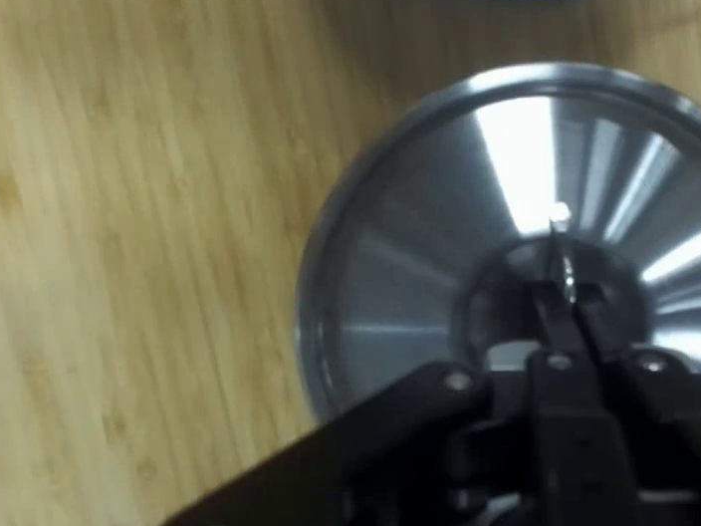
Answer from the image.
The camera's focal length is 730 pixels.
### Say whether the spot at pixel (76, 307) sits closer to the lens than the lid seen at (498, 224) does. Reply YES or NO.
NO

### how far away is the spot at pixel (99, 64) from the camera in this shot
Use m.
~0.253 m

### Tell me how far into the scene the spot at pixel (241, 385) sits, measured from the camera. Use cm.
~26.8 cm

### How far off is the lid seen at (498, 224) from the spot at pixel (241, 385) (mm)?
~136 mm

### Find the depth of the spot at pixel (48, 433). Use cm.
~28.8 cm

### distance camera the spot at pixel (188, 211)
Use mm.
~258 mm

